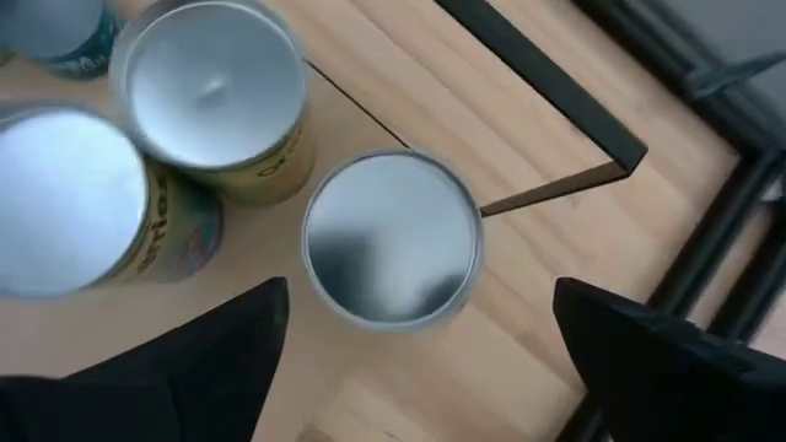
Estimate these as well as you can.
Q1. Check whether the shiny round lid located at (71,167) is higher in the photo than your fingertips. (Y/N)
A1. Y

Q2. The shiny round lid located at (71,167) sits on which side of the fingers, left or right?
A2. left

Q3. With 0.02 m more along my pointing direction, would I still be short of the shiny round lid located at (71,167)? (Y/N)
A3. Y

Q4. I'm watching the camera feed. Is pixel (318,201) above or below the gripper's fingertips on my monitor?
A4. above

